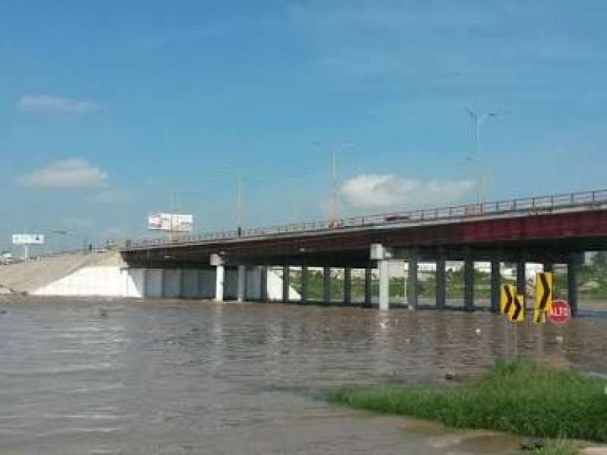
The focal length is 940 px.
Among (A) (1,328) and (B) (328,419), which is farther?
(A) (1,328)

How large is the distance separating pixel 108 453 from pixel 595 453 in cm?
741

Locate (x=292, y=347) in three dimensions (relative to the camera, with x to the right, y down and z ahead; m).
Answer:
(-0.48, 5.29, 41.53)

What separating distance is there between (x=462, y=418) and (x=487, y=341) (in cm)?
3115

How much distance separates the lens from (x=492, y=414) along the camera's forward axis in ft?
56.0

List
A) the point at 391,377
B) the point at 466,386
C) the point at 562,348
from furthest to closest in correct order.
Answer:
the point at 562,348, the point at 391,377, the point at 466,386

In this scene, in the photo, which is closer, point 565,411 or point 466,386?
point 565,411

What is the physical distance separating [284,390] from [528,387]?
6.96m

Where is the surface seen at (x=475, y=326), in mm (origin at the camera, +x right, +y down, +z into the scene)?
(11904, 6858, 65438)

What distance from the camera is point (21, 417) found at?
1908 centimetres

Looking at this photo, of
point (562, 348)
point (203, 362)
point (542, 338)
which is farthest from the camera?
point (542, 338)

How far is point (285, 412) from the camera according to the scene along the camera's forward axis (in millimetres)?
20078

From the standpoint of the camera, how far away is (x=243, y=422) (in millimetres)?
18672

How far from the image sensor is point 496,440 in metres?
15.8

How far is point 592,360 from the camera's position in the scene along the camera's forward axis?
3503cm

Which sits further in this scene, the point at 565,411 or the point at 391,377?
the point at 391,377

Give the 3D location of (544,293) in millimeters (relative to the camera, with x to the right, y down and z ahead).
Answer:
(5817, 1585, 22812)

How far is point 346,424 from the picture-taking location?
18.1 meters

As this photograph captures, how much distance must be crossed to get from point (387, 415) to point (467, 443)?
3.68m

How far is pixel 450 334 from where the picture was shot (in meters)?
54.3

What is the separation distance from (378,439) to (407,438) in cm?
51

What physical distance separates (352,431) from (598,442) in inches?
176

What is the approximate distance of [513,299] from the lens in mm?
24438
